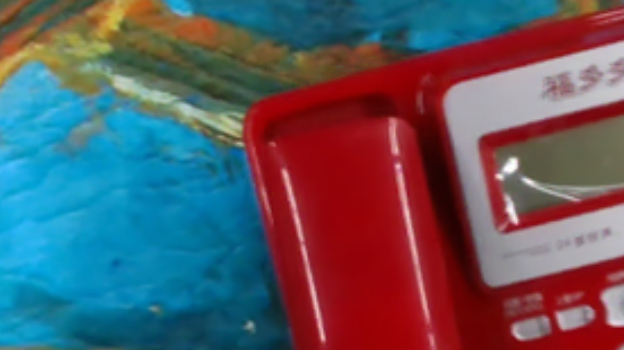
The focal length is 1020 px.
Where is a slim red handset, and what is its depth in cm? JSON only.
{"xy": [358, 233], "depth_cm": 31.1}
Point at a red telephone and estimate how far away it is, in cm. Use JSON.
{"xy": [518, 197], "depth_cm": 32.2}
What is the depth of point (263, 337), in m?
0.374
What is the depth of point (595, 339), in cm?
32.9
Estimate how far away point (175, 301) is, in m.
0.372
